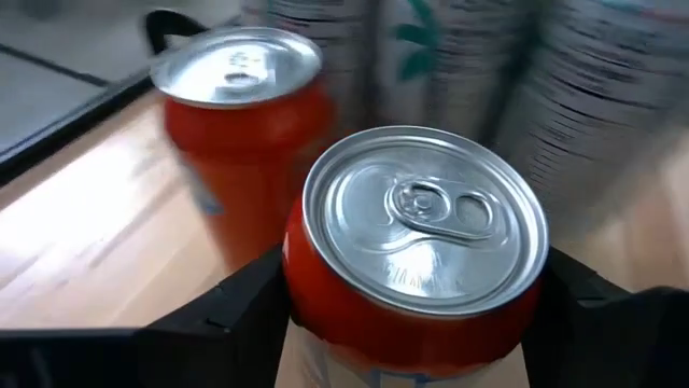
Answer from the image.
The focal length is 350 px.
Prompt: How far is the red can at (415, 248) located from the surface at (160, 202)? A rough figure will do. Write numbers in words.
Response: twenty-eight centimetres

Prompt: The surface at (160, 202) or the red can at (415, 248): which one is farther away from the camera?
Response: the surface at (160, 202)

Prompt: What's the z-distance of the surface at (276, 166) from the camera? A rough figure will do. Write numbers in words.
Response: twelve centimetres

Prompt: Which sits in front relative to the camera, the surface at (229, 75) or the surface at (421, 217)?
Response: the surface at (421, 217)

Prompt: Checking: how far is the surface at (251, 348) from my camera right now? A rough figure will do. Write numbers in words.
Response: seven centimetres

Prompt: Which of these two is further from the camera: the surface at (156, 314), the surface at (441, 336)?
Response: the surface at (156, 314)

